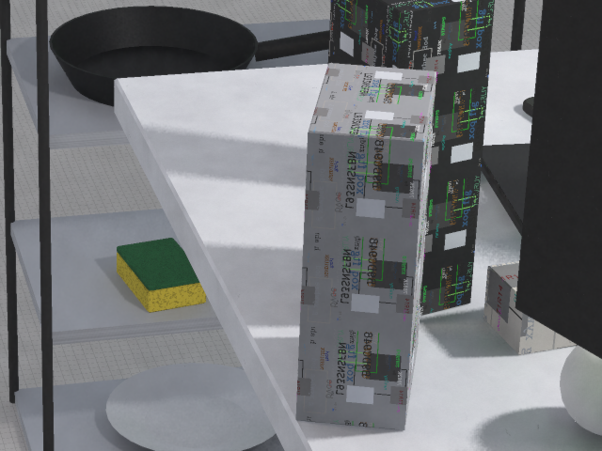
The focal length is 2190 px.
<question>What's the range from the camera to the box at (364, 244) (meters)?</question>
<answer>1.16</answer>
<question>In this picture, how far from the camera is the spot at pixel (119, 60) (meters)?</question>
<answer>2.58</answer>
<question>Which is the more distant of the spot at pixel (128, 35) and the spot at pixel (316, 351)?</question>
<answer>spot at pixel (128, 35)</answer>
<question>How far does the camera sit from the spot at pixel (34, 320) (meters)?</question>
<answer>3.06</answer>
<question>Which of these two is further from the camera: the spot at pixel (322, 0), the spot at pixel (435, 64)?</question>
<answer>spot at pixel (322, 0)</answer>
